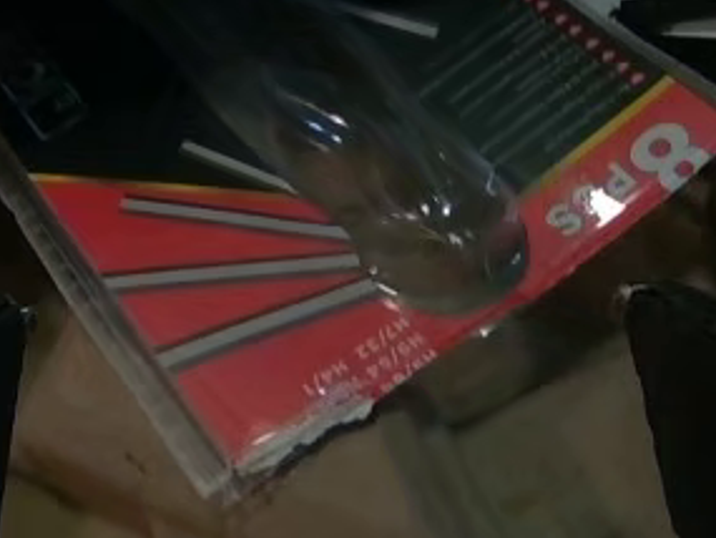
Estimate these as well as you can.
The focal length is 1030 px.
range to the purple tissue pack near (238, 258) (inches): Purple tissue pack not found
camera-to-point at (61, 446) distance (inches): 6.5
